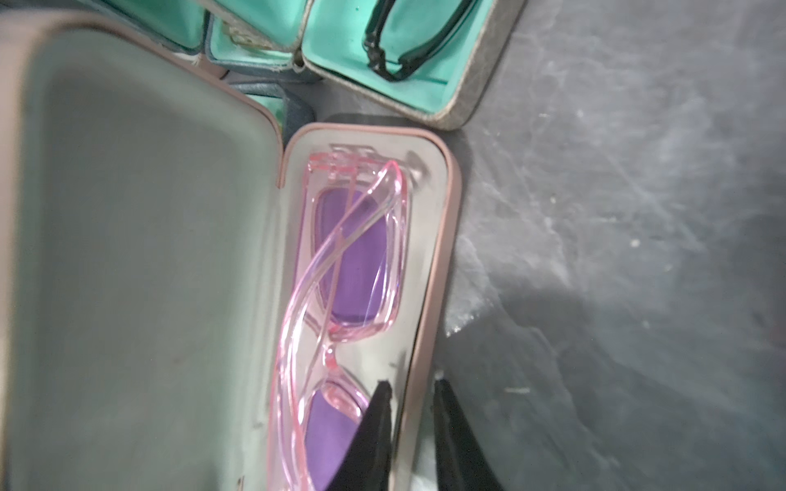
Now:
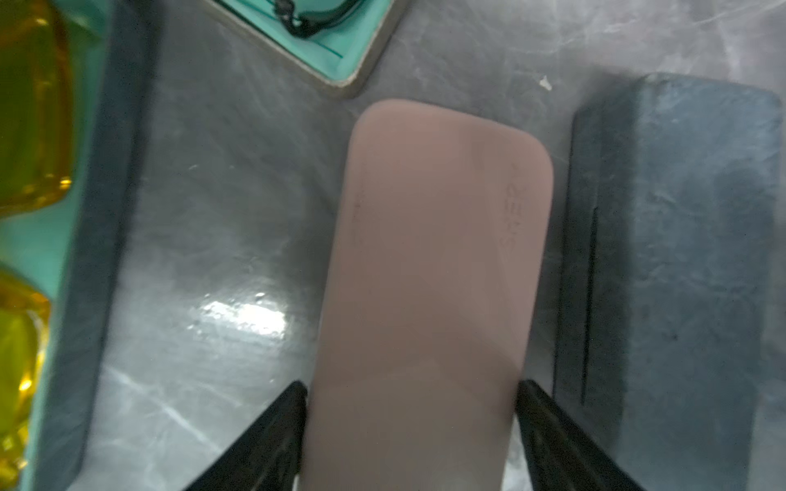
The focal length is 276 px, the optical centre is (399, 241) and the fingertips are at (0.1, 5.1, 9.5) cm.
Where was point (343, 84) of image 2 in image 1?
[440, 115]
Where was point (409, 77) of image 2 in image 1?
[537, 78]
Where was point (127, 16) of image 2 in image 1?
[292, 112]
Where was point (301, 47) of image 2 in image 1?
[401, 89]
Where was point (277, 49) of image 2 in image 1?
[380, 99]
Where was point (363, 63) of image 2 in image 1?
[464, 84]
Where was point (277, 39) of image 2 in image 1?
[380, 89]
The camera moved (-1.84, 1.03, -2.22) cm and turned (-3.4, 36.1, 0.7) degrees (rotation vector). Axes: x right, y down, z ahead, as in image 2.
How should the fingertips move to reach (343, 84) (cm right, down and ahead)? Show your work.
In image 1: (440, 115)
Lens distortion: small
With the camera's turn undone = (440, 115) rotated by (3.4, -36.1, -0.7) degrees = (251, 78)
Shift in x = 251 − 343 = -92 px
Pixels from centre = 251 − 399 = -148 px
Depth = (focal length × move right − pixels from centre × move ahead) ÷ shift = (276 × (-1.84) − (-148) × (-2.22)) ÷ (-92) = (-507.84 − 328.56) ÷ (-92) = -836.4 ÷ (-92) = 9.1 cm
Right of the camera ≈ -1.9 cm
Down from the camera ≈ -4.8 cm
Offset = (right, down, depth) − fingertips = (-1.9, -4.8, 9.1) − (0.1, 5.1, 9.5) = (-2.0, -9.9, -0.4) cm
If I closed now, would that point be between the fingertips? no
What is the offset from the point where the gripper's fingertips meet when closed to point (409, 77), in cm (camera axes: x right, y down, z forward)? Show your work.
In image 1: (537, 78)
Lens distortion: small
With the camera's turn undone = (537, 78) rotated by (3.4, -36.1, -0.7) degrees = (352, 71)
Shift in x = 352 − 409 = -57 px
Pixels from centre = 352 − 399 = -47 px
Depth = (focal length × move right − pixels from centre × move ahead) ÷ shift = (276 × (-1.84) − (-47) × (-2.22)) ÷ (-57) = (-507.84 − 104.34) ÷ (-57) = -612.18 ÷ (-57) = 10.7 cm
Right of the camera ≈ 0.4 cm
Down from the camera ≈ -5.9 cm
Offset = (right, down, depth) − fingertips = (0.4, -5.9, 10.7) − (0.1, 5.1, 9.5) = (0.3, -11.0, 1.2) cm
If I closed now, would that point be between the fingertips? no
